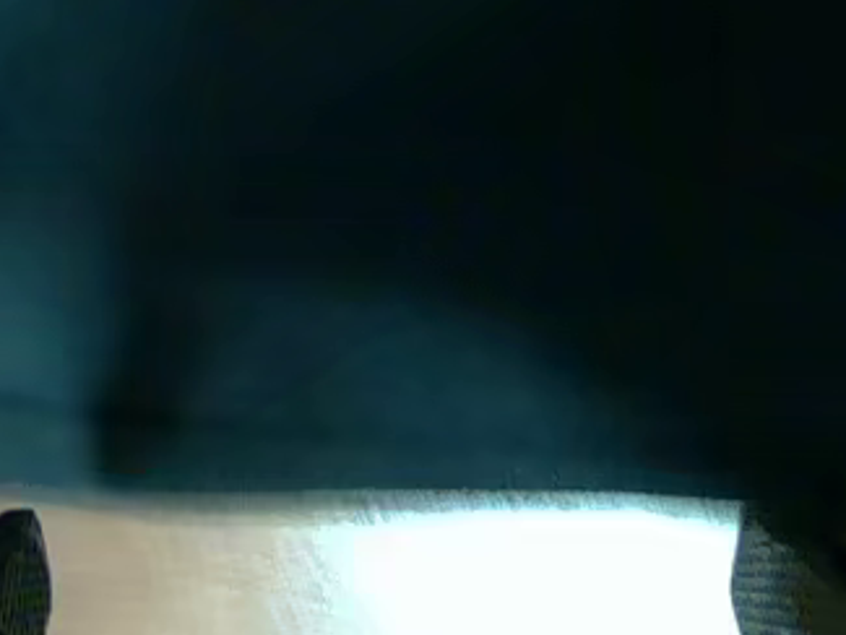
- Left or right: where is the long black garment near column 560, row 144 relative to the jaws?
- right
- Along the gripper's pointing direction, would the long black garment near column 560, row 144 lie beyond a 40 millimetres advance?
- no
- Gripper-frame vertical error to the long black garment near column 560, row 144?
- up: 45 millimetres
